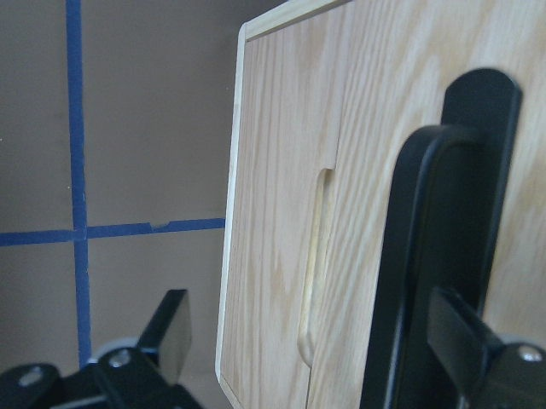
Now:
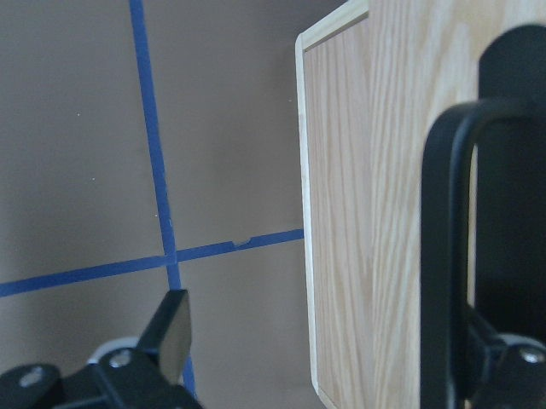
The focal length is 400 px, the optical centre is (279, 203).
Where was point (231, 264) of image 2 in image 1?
[146, 246]
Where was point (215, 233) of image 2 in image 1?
[132, 213]
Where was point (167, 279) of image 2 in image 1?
[73, 255]
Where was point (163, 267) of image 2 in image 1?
[70, 242]
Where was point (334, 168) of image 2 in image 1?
[260, 162]
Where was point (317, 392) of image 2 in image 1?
[219, 379]
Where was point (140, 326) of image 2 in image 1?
[37, 302]
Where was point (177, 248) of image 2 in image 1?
[88, 224]
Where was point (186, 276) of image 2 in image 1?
[95, 254]
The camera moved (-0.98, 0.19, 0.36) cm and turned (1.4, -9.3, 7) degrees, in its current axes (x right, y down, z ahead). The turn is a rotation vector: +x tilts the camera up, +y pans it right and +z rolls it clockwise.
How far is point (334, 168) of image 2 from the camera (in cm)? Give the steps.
Same point in image 1: (260, 162)
Lens distortion: small
Corrected for the turn = (260, 162) rotated by (-1.4, 9.3, -7) degrees = (321, 170)
Parallax in x = 321 − 334 = -13 px
Pixels from centre = 321 − 279 = 42 px
Depth = (focal length × move right − pixels from centre × move ahead) ÷ parallax = (400 × (-0.98) − 42 × 0.36) ÷ (-13) = (-392 − 15.12) ÷ (-13) = -407.12 ÷ (-13) = 31.3 cm
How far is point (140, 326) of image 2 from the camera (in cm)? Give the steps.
Same point in image 1: (37, 302)
Lens distortion: small
Corrected for the turn = (37, 302) rotated by (-1.4, 9.3, -7) degrees = (130, 328)
Parallax in x = 130 − 140 = -10 px
Pixels from centre = 130 − 279 = -149 px
Depth = (focal length × move right − pixels from centre × move ahead) ÷ parallax = (400 × (-0.98) − (-149) × 0.36) ÷ (-10) = (-392 − (-53.64)) ÷ (-10) = -338.36 ÷ (-10) = 33.8 cm
